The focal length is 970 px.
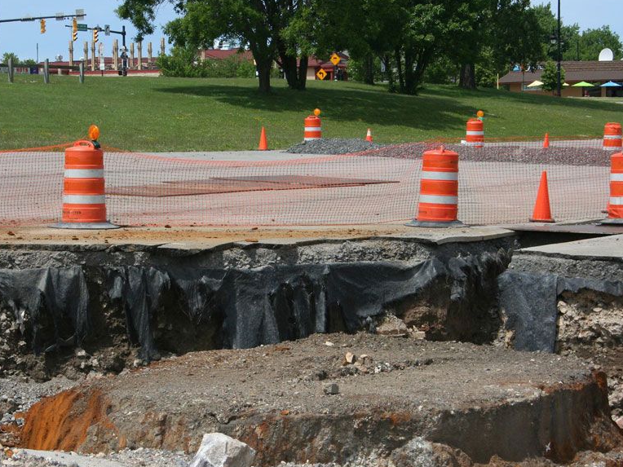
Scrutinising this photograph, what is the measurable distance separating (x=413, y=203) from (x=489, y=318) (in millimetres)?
4693

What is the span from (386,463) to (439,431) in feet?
1.29

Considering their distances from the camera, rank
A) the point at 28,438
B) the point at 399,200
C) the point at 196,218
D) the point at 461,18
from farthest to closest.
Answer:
the point at 461,18, the point at 399,200, the point at 196,218, the point at 28,438

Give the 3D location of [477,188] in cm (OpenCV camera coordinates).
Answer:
(268, -72, 1583)

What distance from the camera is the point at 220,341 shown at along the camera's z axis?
8362mm

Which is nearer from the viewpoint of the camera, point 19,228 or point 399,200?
point 19,228

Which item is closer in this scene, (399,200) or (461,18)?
(399,200)

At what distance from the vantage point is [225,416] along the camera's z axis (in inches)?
238

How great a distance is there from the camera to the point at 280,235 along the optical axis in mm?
9324

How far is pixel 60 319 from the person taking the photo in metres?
8.05

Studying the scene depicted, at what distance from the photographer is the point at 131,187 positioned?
15.0 metres

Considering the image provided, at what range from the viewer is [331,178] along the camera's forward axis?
56.7ft

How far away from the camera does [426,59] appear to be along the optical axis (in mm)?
54376

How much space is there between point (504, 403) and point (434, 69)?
74.2 m

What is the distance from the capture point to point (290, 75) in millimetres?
44604

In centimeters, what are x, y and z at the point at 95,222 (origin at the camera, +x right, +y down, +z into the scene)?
(-216, -11, 970)

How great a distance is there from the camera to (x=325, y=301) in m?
8.48

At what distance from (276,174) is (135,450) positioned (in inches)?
476

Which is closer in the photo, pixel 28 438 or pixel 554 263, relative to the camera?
pixel 28 438

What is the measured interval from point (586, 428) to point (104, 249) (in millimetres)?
4139

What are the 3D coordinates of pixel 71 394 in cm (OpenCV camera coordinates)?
(-174, 117, 698)

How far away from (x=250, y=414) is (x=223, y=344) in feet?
7.64

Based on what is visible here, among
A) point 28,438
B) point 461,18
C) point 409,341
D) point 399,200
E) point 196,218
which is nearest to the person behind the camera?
point 28,438
